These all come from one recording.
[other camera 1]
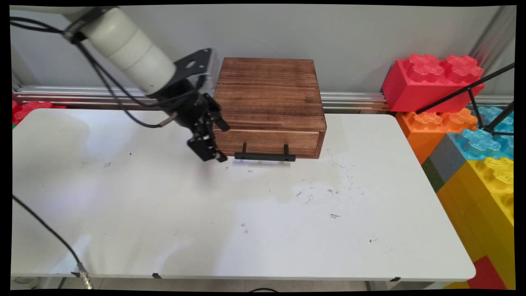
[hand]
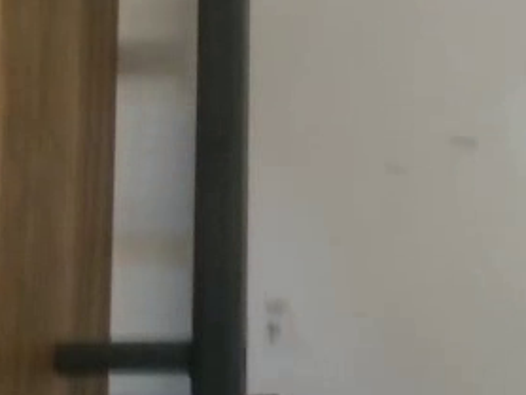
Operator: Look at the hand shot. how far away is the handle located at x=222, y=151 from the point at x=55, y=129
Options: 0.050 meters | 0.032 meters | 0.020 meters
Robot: 0.050 meters
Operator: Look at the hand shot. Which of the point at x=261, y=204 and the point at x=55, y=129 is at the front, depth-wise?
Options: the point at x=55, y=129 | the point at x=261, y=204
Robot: the point at x=55, y=129
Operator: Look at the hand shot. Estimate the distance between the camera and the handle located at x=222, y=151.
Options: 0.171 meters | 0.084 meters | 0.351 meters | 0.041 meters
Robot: 0.351 meters
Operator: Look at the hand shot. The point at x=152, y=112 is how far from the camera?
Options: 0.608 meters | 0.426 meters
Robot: 0.426 meters
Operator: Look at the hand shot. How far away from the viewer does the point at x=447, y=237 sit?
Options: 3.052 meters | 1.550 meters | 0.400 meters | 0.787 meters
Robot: 0.400 meters
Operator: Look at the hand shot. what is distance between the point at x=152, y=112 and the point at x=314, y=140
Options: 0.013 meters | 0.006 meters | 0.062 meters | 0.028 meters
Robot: 0.062 meters
